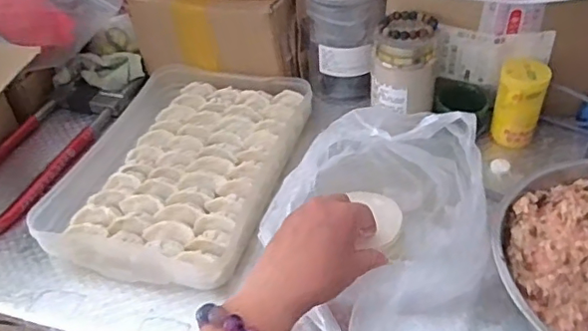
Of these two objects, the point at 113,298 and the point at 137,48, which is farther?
the point at 137,48

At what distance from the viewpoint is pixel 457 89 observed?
26.29 inches

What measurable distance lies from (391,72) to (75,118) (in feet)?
1.392

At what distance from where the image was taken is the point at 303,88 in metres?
0.696

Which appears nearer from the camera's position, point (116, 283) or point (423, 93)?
point (116, 283)

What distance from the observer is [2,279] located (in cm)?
55.3

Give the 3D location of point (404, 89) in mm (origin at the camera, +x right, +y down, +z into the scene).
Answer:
(121, -84, 614)

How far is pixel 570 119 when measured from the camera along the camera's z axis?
0.682 m

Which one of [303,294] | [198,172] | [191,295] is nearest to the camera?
[303,294]

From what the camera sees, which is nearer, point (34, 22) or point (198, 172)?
point (198, 172)

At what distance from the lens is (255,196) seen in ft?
1.850

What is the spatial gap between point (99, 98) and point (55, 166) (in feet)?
0.428

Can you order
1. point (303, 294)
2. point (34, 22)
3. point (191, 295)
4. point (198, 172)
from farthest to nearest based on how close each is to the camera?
point (34, 22) > point (198, 172) > point (191, 295) > point (303, 294)

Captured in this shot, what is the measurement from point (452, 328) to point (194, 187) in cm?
29.0

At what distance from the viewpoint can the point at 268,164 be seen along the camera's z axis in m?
0.602

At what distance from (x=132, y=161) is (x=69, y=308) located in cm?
18.2

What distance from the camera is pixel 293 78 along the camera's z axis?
2.324 feet

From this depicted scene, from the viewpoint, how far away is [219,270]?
511mm

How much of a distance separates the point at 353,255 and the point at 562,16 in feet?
1.233

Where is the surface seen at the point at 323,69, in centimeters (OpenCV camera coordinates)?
(3.7, -12.1, 69.8)

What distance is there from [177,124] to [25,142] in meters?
0.203

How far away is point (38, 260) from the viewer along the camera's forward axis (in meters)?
0.570

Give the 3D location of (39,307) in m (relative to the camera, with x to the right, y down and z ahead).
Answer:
(-0.240, 0.134, 0.525)
